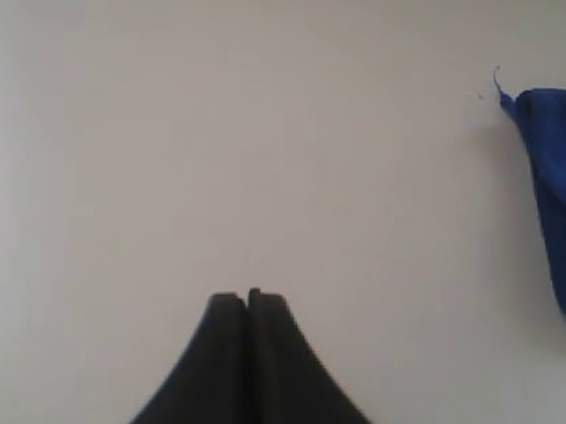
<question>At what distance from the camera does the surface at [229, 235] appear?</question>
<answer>0.306 m</answer>
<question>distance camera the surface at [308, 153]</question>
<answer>0.354 m</answer>
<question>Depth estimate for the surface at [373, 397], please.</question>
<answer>0.264 m</answer>
